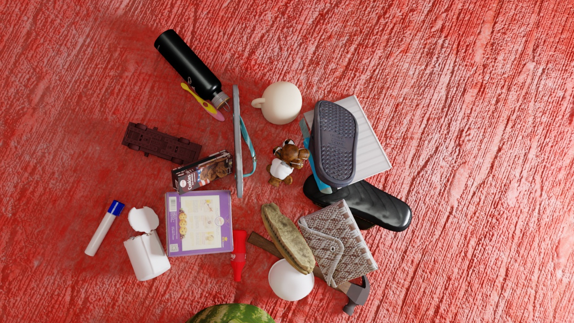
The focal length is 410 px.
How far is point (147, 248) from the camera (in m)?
0.888
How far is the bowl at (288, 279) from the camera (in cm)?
96.3
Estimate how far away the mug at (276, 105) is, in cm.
97.6
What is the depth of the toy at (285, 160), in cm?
99.1
